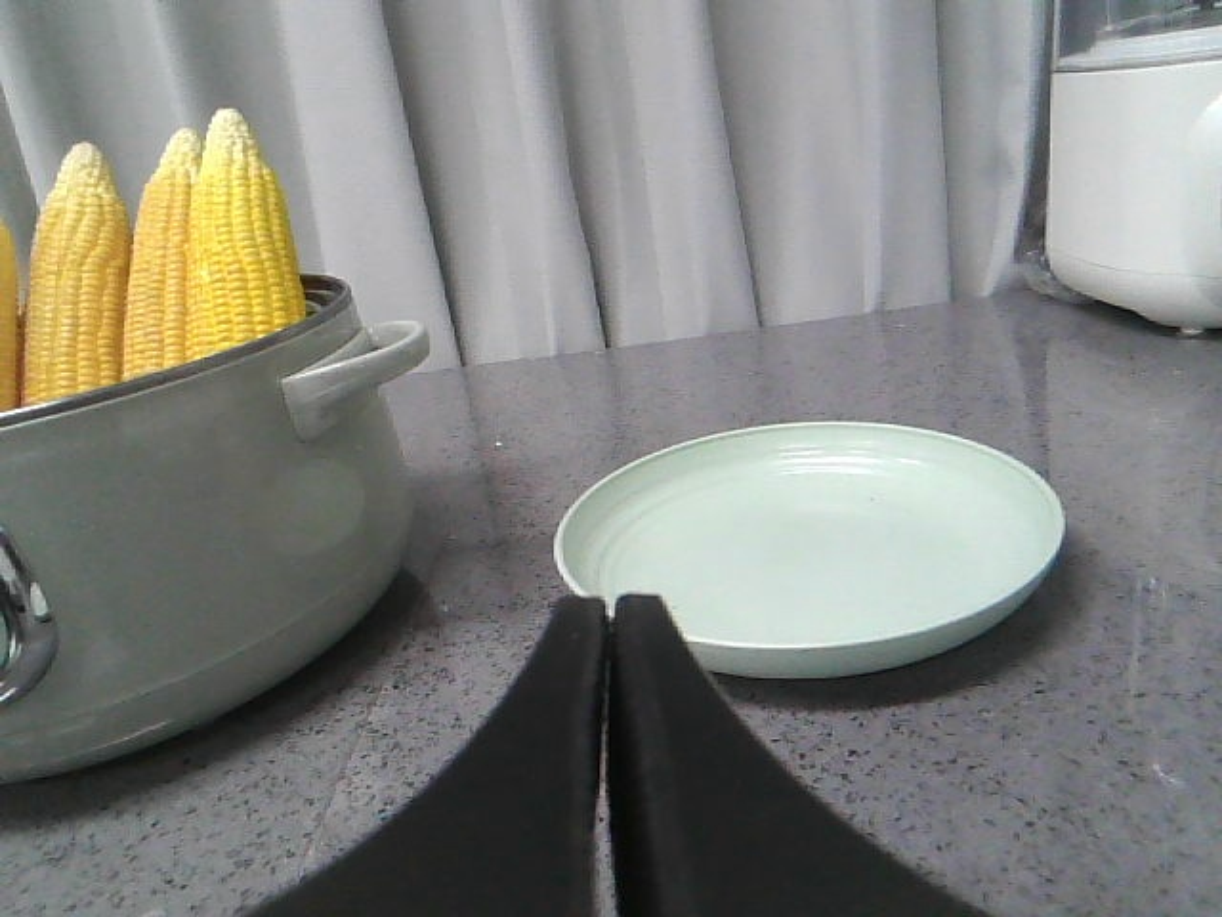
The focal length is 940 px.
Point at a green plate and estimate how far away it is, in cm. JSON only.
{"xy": [821, 537], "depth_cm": 40.7}
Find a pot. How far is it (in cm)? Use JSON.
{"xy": [170, 516], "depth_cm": 30.7}
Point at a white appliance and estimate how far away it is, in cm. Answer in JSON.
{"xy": [1135, 155], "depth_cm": 57.6}
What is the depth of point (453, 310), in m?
0.794
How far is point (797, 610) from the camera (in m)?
0.357
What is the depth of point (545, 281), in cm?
77.6
